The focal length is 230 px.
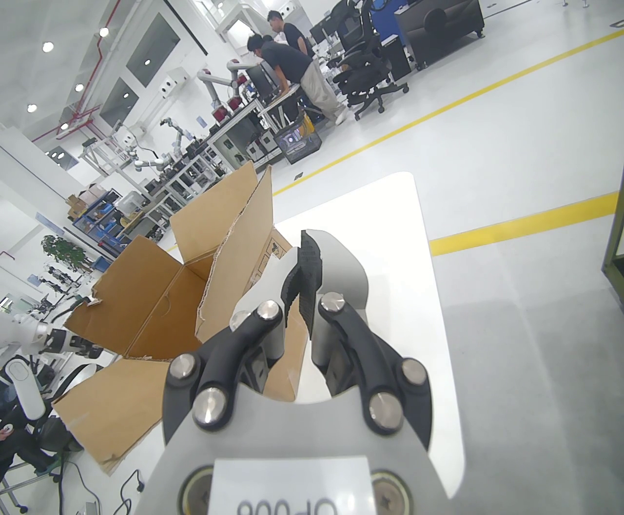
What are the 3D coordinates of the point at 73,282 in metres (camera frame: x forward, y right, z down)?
(4.222, -4.290, 0.622)

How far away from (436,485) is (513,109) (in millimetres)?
2167

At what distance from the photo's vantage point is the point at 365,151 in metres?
2.200

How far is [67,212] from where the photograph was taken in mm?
3565

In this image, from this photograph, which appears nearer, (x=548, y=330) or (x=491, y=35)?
(x=548, y=330)

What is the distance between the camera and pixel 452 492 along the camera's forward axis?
192mm

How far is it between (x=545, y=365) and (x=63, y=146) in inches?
324.14

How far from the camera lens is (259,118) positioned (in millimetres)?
3628

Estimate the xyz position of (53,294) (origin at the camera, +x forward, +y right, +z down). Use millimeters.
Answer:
(4112, -4617, 834)

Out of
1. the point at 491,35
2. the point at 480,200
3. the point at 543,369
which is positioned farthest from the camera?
the point at 491,35

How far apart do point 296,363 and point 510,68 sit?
2767mm

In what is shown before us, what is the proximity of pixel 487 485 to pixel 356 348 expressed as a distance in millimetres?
888

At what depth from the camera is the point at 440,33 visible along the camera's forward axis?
8.126ft

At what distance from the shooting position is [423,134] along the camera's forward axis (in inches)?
71.85

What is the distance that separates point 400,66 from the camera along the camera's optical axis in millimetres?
2837

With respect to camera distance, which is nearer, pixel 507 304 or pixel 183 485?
pixel 183 485

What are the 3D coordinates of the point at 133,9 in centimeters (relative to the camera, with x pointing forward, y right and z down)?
(389.2, -313.3, -449.7)

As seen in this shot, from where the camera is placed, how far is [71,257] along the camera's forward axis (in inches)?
157.34

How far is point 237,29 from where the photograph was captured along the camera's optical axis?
4199mm

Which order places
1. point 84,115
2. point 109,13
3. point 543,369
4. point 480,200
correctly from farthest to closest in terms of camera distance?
1. point 84,115
2. point 109,13
3. point 480,200
4. point 543,369

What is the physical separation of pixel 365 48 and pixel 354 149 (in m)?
1.160

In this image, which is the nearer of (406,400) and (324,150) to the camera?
(406,400)

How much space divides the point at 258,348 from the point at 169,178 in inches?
198.06
